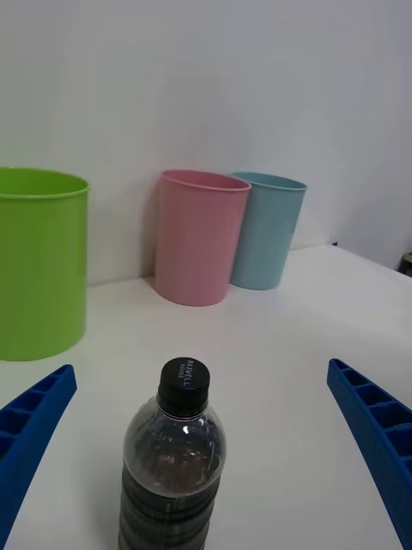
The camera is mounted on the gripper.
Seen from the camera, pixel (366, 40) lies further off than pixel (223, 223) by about 22 cm.
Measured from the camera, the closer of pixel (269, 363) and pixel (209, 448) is pixel (209, 448).
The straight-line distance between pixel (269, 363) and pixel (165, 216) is 30 cm.
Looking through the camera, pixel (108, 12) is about 47 cm away.
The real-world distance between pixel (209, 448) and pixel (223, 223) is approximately 41 cm.
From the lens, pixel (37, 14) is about 43 cm away.
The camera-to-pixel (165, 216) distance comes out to 58 cm.
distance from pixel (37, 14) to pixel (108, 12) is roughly 10 cm
